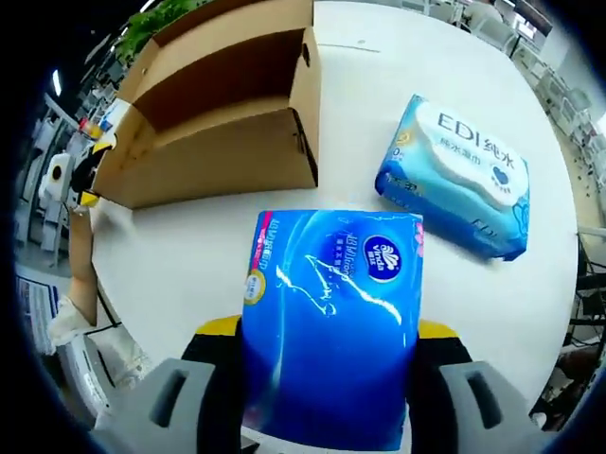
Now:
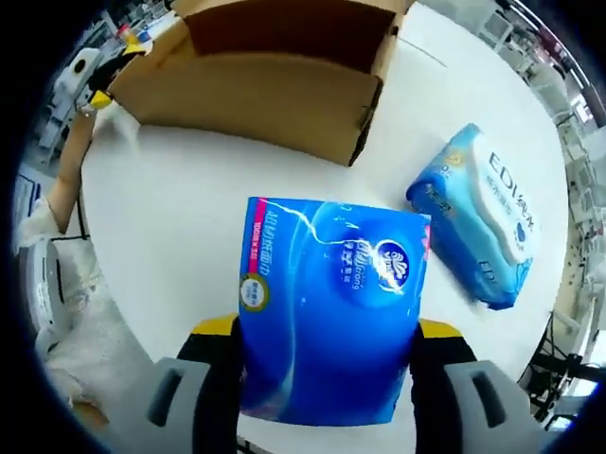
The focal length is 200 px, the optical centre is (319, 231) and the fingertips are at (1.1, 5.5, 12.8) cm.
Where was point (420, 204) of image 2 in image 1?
[391, 193]
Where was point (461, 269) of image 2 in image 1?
[460, 236]
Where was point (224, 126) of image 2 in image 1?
[200, 191]
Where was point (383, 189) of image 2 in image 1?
[352, 194]
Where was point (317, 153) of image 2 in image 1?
[285, 187]
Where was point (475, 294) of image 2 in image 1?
[485, 253]
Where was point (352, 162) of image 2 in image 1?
[317, 182]
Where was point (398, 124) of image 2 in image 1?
[347, 129]
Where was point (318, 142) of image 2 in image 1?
[280, 178]
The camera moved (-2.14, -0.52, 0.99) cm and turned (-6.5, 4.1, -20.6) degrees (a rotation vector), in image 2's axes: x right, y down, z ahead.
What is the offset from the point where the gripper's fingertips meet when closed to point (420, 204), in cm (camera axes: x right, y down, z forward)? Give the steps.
Same point in image 1: (391, 193)
Lens distortion: too large to triangulate
Estimated depth: about 13.3 cm
Right of the camera: about 7.5 cm
Down from the camera: about -2.0 cm
From the fingertips = (right, down, depth) - fingertips = (7.5, -2.0, 13.3) - (1.1, 5.5, 12.8) = (6.4, -7.5, 0.5) cm
Between the fingers? no
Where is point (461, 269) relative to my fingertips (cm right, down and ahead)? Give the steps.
Same point in image 1: (460, 236)
Lens distortion: too large to triangulate
Estimated depth: about 13.5 cm
Right of the camera: about 12.0 cm
Down from the camera: about 3.2 cm
From the fingertips = (right, down, depth) - fingertips = (12.0, 3.2, 13.5) - (1.1, 5.5, 12.8) = (10.9, -2.3, 0.7) cm
Between the fingers? no
